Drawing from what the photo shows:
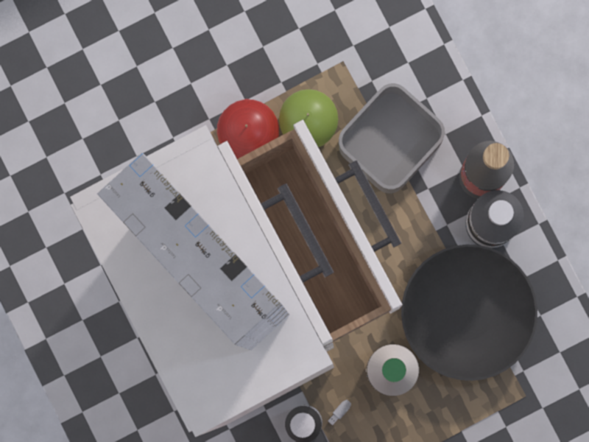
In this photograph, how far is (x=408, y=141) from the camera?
7.952 feet

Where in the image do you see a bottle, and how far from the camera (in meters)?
[494,219], 2.252 meters

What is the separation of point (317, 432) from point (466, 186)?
375 mm

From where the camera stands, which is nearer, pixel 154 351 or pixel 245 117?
pixel 154 351

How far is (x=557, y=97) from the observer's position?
3307 mm

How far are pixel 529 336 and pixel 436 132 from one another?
298 millimetres

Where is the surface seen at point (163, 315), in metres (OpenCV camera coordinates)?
(-0.135, 0.098, 1.878)

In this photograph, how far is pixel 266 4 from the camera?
2450 mm

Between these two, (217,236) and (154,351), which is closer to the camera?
(217,236)

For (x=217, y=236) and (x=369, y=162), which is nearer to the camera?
(x=217, y=236)

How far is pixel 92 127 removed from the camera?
2441mm

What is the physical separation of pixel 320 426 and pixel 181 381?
45.9cm

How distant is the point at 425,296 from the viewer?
7.865 feet

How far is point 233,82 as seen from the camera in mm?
2442

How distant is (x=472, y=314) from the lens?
2.400m

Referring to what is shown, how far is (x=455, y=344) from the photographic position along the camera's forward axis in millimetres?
2397

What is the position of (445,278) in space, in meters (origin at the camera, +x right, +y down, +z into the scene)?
(0.200, 0.076, 2.402)

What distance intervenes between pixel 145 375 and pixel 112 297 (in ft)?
0.370
